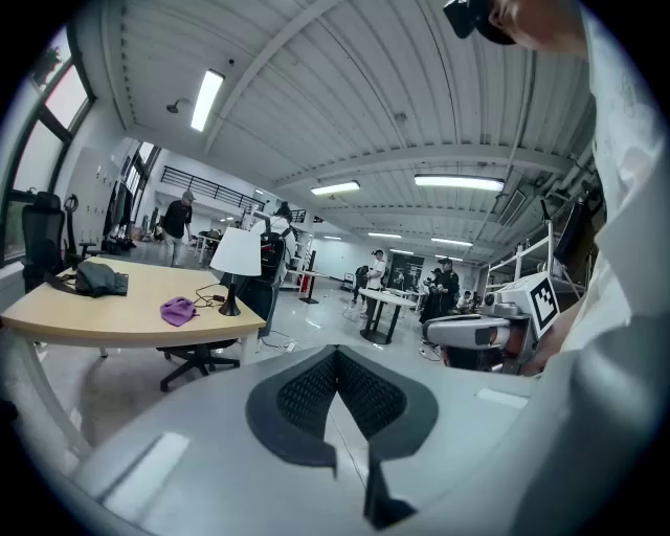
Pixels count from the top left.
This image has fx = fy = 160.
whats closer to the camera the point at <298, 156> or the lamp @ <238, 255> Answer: lamp @ <238, 255>
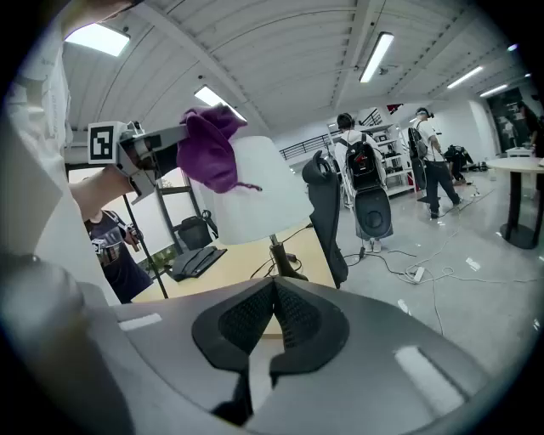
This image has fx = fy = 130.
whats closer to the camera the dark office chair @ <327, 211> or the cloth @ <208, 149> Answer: cloth
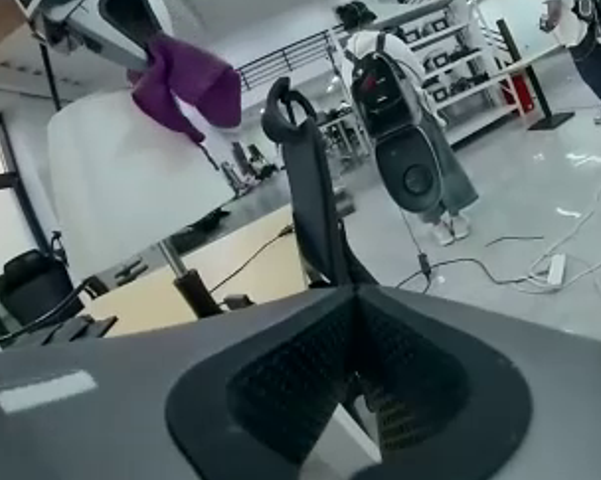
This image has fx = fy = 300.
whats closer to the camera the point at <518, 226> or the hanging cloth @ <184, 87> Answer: hanging cloth @ <184, 87>
